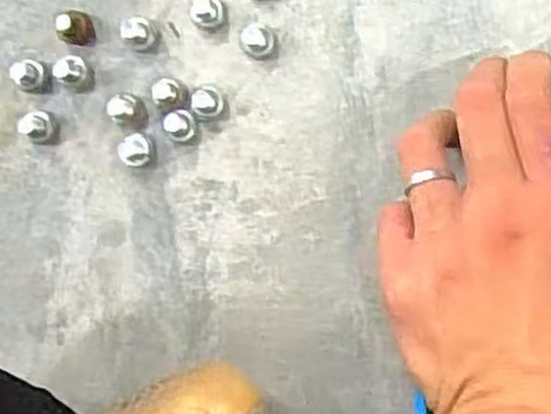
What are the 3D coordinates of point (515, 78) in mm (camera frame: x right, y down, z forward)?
(85, -46, 285)

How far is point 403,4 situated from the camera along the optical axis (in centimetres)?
33.0

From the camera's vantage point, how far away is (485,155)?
0.278 metres

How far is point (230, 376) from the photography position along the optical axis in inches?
11.12

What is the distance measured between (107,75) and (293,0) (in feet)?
0.282

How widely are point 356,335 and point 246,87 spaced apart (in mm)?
114

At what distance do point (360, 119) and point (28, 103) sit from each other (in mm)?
146

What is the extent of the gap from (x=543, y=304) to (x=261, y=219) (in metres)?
0.125

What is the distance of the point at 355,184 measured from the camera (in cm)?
33.6

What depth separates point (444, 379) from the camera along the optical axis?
0.286 m

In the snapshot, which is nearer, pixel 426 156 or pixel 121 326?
pixel 426 156

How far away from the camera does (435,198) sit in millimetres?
282

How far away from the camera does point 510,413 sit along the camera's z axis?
259mm

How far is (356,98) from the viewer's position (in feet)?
1.098

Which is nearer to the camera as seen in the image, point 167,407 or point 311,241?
point 167,407

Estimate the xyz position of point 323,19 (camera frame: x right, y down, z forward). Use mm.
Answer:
(20, -77, 336)

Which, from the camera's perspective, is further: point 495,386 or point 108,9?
point 108,9

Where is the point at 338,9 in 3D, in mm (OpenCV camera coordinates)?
(26, -81, 335)

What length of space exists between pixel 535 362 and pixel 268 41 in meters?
0.165

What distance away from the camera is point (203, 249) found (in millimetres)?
348

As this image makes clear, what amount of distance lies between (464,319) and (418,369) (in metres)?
0.028
